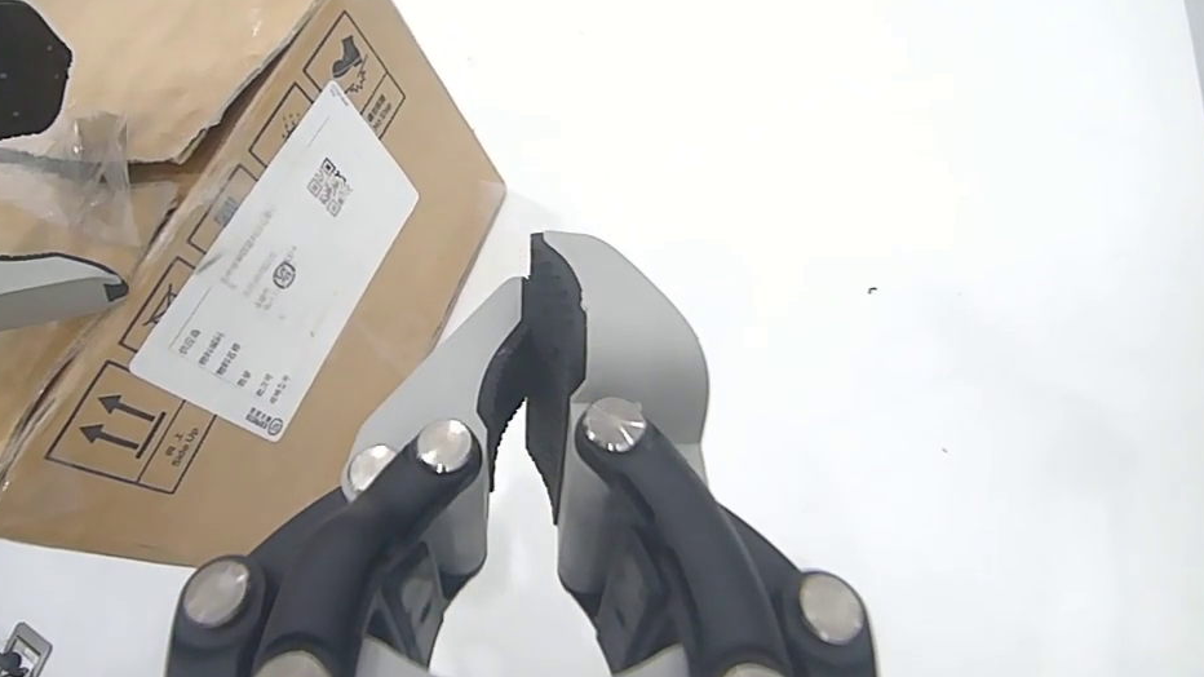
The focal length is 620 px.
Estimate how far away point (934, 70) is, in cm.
30.9
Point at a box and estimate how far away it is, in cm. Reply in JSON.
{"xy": [35, 436], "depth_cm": 17.6}
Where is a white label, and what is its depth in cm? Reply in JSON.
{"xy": [242, 341], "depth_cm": 22.5}
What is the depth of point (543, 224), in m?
0.351
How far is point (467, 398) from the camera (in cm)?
9.8
